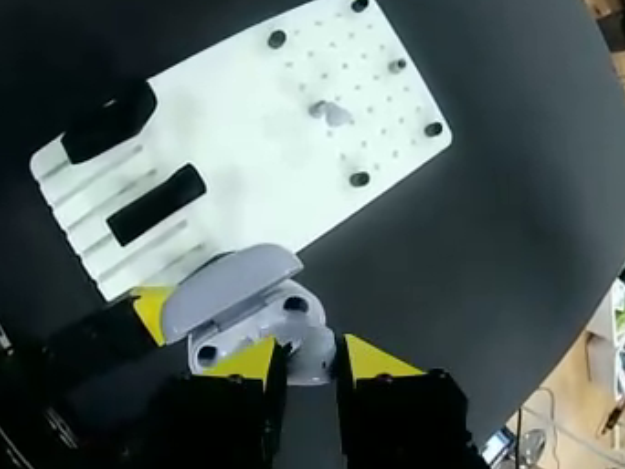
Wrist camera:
**Question:** Checking: how far is point (x=415, y=205) from my camera right now, in centimetres?
**Answer:** That's 31 cm.

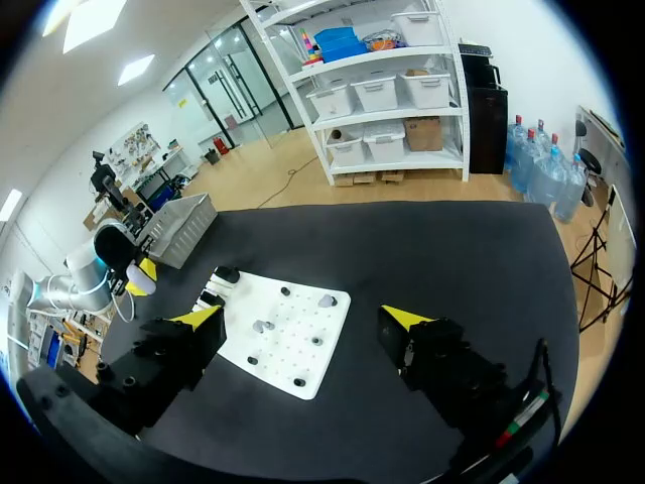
**Question:** Checking: how far is point (x=255, y=400) from my camera right now, in centimetres?
**Answer:** That's 22 cm.

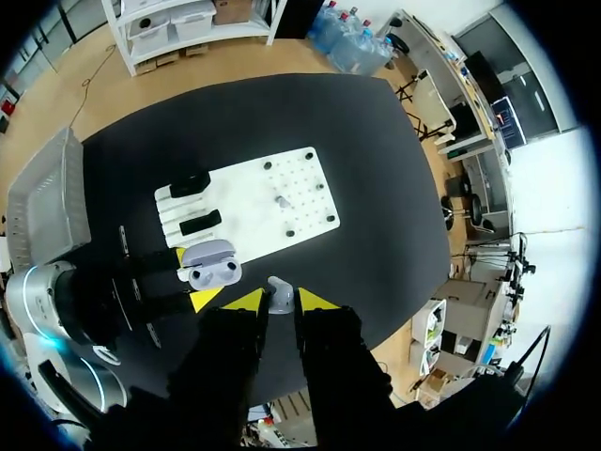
**Question:** Checking: how far is point (x=117, y=226) from my camera right now, in centimetres?
**Answer:** That's 25 cm.

